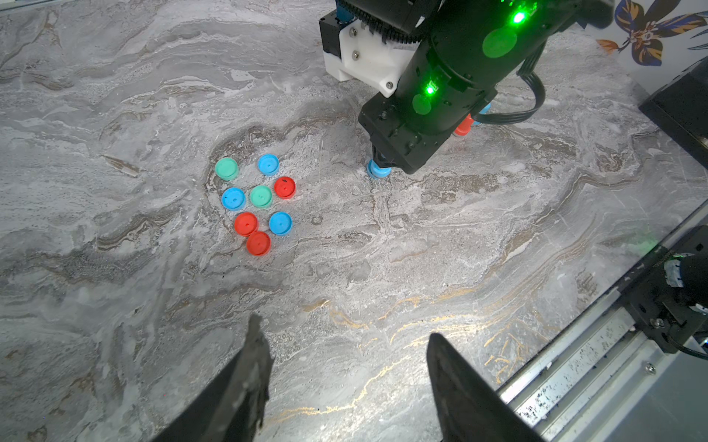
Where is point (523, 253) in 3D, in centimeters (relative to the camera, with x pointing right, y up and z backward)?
(22.7, -5.5, -32.1)

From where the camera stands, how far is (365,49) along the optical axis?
0.660 ft

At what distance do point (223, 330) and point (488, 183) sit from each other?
369mm

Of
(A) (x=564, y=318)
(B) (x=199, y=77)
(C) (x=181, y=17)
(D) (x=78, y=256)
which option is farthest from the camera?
(C) (x=181, y=17)

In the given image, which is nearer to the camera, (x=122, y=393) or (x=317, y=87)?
(x=122, y=393)

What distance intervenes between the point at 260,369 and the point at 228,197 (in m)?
0.250

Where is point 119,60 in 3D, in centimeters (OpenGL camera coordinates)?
(-32.1, 19.2, -34.6)

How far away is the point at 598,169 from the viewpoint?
1.237 feet

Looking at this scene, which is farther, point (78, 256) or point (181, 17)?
point (181, 17)

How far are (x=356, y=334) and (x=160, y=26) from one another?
19.51 inches

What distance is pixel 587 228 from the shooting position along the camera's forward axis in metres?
0.343

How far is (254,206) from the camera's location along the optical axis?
0.300 metres

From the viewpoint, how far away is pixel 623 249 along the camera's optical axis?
0.339 meters

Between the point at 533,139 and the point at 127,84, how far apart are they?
1.929ft

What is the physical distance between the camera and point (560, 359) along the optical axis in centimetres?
28.5

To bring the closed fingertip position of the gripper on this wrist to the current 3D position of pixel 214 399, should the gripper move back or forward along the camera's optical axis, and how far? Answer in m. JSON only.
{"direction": "back", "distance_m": 0.030}

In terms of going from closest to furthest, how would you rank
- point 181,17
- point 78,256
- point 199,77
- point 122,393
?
point 122,393 < point 78,256 < point 199,77 < point 181,17

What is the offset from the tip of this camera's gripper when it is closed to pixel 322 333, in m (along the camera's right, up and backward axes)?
(-0.028, -0.075, -0.170)

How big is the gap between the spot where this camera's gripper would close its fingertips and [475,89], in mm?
156

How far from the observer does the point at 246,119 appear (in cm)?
33.8

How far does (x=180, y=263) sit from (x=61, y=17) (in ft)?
1.325

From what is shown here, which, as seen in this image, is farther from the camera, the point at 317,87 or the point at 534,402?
the point at 317,87

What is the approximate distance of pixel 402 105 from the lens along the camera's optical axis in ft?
0.643

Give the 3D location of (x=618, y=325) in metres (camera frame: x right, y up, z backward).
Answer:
(0.331, -0.135, -0.304)

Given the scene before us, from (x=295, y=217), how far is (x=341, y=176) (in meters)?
0.078

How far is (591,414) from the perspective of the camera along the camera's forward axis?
26.7cm

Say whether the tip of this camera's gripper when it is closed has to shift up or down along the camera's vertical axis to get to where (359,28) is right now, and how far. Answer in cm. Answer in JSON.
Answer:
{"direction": "up", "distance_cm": 18.2}
